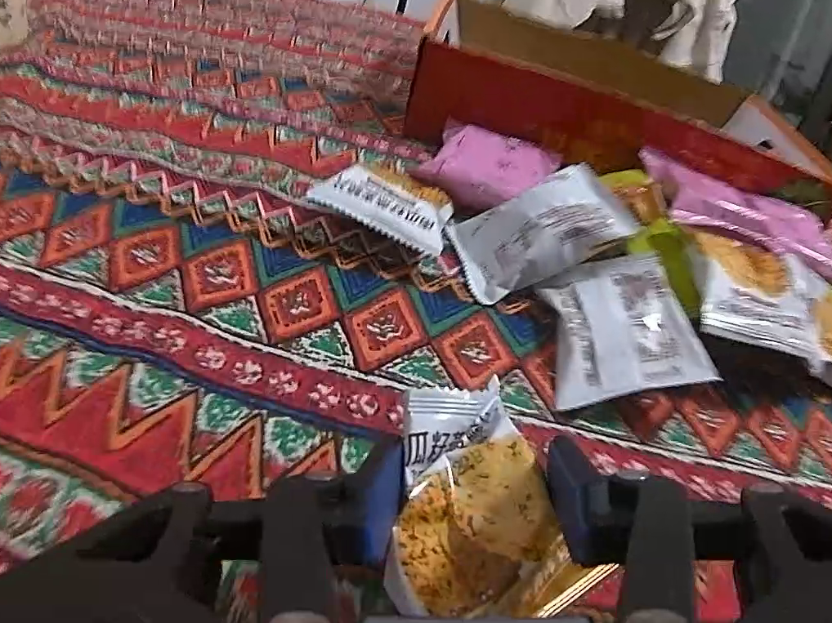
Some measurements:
Question: Does the white packet @ (546, 229) sit sideways between the pink snack packet @ (763, 222) and the image's right edge?
(1) no
(2) yes
Answer: (1)

Question: If you trim the photo inward from its right edge, which gets cut off first, the cracker packet @ (409, 211) or the pink snack packet @ (763, 222)?
(1) the cracker packet
(2) the pink snack packet
Answer: (2)

Question: For a person standing where the camera is and facing the same way, which hand, left or right, is nearer to the white packet @ (546, 229)?
(1) left
(2) right
Answer: (2)

